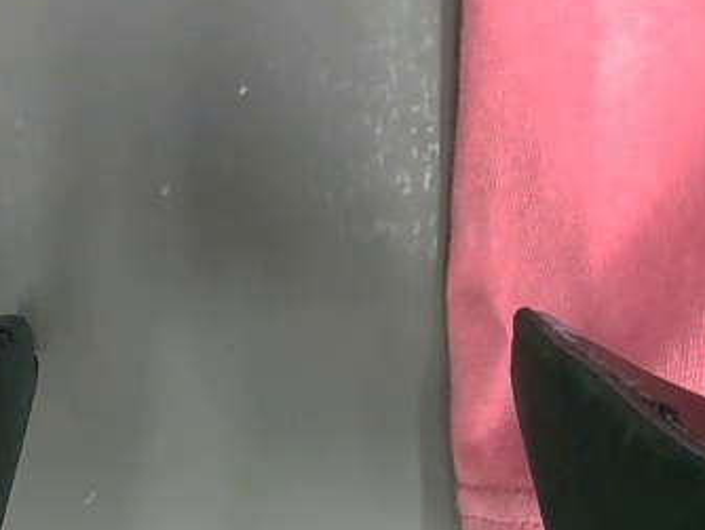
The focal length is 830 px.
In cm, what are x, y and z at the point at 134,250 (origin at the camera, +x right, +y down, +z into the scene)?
(-4.0, -0.3, 14.7)

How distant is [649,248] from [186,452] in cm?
9.5

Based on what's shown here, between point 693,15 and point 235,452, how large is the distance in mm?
118

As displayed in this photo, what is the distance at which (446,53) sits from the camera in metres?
0.154

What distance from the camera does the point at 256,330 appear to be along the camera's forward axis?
0.156m

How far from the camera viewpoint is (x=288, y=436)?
16.2 centimetres

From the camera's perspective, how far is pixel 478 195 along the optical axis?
155 mm

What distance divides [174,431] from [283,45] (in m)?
0.075

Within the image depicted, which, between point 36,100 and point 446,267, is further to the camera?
point 446,267

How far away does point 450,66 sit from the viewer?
0.155m

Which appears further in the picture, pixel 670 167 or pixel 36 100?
pixel 670 167

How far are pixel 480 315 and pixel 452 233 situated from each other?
0.65 inches

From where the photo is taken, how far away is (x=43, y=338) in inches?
5.78

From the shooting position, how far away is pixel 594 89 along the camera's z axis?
15.3cm

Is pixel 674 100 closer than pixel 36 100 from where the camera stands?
No

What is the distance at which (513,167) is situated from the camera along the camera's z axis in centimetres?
15.4

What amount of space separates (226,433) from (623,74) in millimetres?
100

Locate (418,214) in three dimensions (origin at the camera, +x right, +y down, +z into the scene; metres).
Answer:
(0.012, -0.010, 0.159)

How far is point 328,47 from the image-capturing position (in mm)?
148

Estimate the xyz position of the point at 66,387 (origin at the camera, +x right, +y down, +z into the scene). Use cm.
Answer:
(-5.3, 2.3, 15.0)

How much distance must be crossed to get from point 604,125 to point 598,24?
0.060 ft
